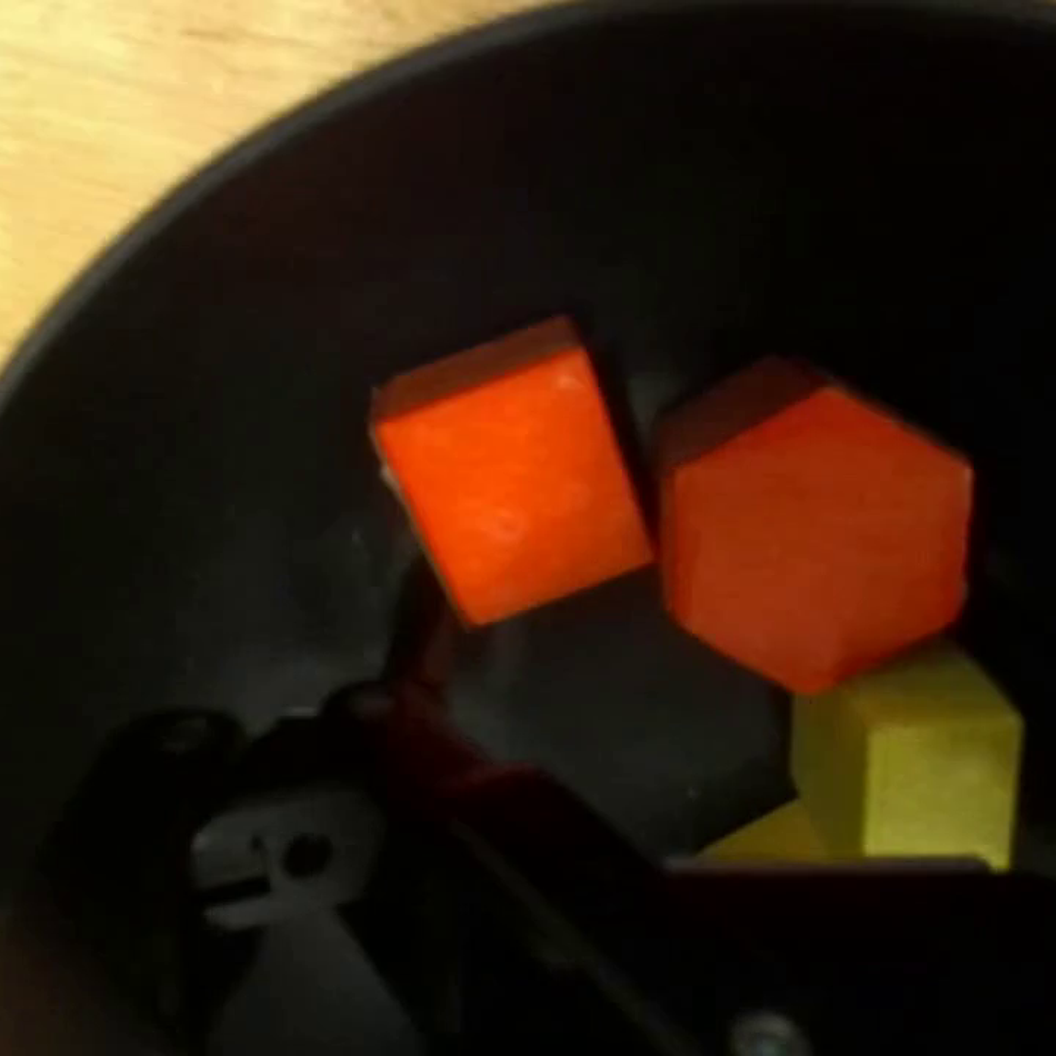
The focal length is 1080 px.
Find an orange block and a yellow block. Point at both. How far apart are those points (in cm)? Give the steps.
Orange block: pixel (515, 475), depth ≈ 13.5 cm
Yellow block: pixel (939, 761), depth ≈ 13.2 cm
Offset in the image plane ≈ 6.3 cm
Depth offset = 13.5 − 13.2 = 0.3 cm
Total distance = √(offset in the image plane² + depth offset²) = √(6.3² + 0.3²) = 6.3 cm
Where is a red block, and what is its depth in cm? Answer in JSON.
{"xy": [820, 534], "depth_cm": 13.2}
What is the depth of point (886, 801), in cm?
13.3
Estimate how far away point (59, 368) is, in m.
0.098
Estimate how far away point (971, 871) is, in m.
0.096
